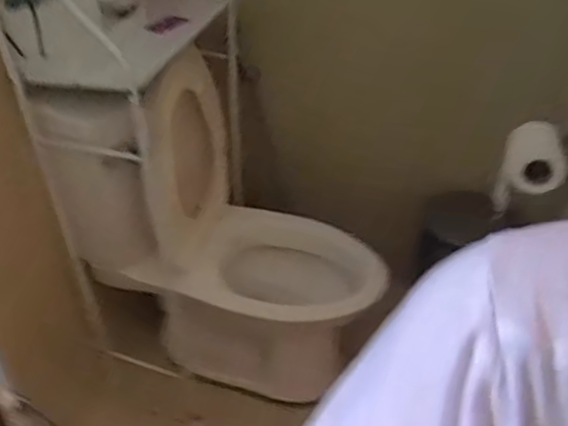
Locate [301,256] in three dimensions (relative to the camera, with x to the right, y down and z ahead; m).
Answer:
(0.045, 0.113, 1.553)

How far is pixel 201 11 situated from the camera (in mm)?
1311

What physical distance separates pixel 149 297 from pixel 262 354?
0.336 metres

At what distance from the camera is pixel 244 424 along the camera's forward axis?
157.4 cm

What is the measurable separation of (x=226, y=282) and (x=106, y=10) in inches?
27.32

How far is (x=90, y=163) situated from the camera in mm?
1267

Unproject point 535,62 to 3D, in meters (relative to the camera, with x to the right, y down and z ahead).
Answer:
(0.489, -0.293, 1.192)

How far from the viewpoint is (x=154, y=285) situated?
56.31 inches

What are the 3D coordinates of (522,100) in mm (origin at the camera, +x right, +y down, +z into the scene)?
(516, -245, 1327)

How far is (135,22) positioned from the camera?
1200 mm

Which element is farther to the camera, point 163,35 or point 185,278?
point 185,278

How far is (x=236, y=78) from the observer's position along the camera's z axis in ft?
4.876

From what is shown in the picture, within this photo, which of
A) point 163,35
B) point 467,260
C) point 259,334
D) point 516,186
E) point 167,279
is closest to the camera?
point 467,260

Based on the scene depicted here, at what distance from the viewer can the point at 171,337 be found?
1.549 meters

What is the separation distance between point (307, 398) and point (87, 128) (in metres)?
0.925

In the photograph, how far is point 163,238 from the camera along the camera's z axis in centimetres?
141.6

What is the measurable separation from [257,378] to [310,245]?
0.389 m

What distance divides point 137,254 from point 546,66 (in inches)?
37.80

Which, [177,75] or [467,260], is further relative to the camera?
[177,75]

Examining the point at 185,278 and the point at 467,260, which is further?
the point at 185,278

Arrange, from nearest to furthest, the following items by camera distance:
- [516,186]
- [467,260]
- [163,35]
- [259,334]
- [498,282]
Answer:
[498,282] → [467,260] → [516,186] → [163,35] → [259,334]

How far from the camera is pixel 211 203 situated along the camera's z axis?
1.504m

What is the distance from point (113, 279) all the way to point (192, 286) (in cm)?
20.9
